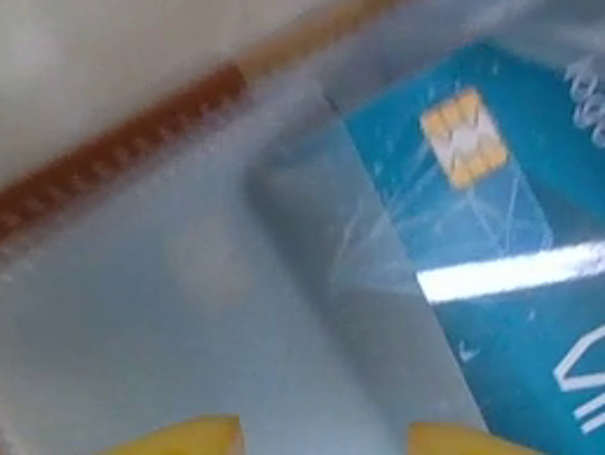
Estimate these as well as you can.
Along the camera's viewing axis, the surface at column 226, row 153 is 5in out.
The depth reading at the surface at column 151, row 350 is 5in.
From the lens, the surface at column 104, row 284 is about 4in away.
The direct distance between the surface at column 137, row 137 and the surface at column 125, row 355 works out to 1in.
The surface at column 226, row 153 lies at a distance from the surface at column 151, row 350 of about 1in.
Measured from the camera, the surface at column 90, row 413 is 5in away.
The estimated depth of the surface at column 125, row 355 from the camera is 5in.
